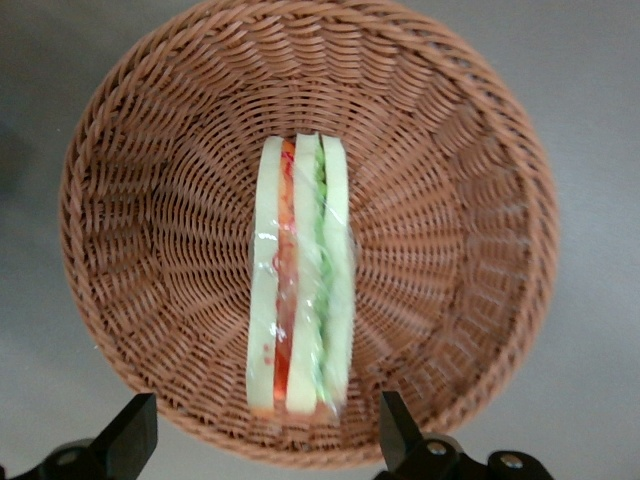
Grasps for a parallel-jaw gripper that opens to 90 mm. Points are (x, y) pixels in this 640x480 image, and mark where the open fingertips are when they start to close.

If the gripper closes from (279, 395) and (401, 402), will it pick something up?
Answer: No

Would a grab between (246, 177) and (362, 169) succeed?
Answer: No

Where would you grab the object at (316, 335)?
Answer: [[239, 278], [374, 279]]

